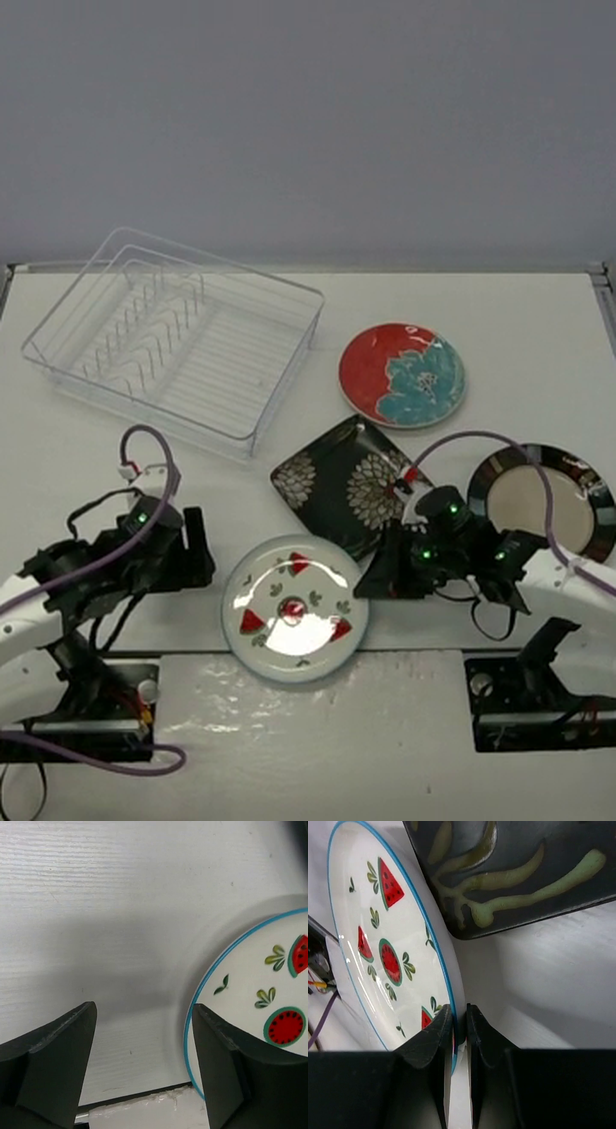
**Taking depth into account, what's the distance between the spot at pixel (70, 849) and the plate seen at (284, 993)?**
20.9 centimeters

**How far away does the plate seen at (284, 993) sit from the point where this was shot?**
22.8 centimeters

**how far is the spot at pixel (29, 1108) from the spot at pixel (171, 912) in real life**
14.7 centimeters

